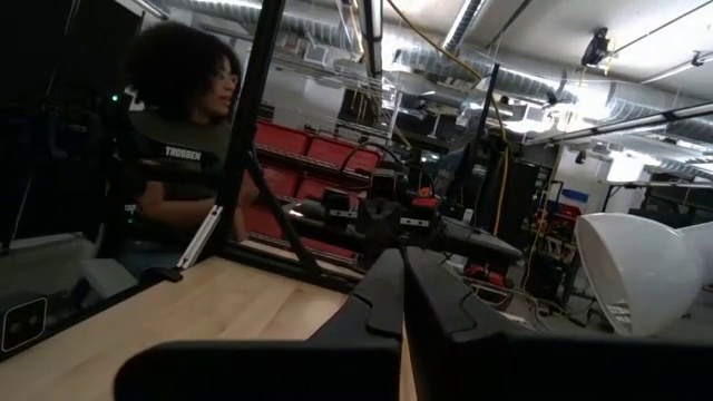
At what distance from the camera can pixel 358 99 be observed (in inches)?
190.92

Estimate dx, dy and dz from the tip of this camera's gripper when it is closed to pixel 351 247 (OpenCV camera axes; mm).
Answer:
(-36, 123, 1006)

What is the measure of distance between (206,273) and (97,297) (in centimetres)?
20.0

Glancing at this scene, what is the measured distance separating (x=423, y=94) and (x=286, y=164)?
9.331ft

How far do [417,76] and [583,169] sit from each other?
2690mm

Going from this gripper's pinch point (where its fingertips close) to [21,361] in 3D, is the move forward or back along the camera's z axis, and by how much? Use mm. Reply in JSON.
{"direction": "forward", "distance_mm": 239}

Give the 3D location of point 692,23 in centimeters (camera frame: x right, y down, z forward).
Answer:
(283.3, -151.5, 308.1)

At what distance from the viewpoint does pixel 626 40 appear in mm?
3482

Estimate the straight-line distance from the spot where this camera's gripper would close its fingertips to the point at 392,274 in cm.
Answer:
2.4

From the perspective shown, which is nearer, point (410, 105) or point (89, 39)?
point (89, 39)

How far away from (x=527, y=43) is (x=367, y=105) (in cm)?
201.0

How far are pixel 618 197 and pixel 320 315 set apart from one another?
529.3cm

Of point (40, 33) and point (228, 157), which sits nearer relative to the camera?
point (228, 157)

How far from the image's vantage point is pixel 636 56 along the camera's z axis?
364.3 cm

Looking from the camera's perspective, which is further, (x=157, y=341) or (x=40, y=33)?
(x=40, y=33)

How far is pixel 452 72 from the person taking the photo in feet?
13.76

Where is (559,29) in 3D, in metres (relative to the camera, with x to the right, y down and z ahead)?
(1.998, -1.721, 3.600)

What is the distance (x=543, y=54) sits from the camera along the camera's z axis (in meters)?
4.04

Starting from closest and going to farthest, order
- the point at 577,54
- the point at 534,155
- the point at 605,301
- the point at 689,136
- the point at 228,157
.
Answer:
1. the point at 605,301
2. the point at 228,157
3. the point at 577,54
4. the point at 689,136
5. the point at 534,155

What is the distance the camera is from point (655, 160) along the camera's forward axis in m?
4.85

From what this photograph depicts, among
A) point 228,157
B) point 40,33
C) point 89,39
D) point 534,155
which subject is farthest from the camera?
point 534,155

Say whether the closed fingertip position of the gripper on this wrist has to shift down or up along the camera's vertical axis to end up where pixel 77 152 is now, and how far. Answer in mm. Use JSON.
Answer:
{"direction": "up", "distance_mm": 125}

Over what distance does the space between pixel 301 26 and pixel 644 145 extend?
4.74 metres

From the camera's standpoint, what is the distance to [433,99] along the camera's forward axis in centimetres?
484.5

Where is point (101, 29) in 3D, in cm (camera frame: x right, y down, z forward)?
(-174.3, -116.2, 242.8)

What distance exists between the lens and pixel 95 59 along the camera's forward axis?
2419 millimetres

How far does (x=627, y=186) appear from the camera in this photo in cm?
464.3
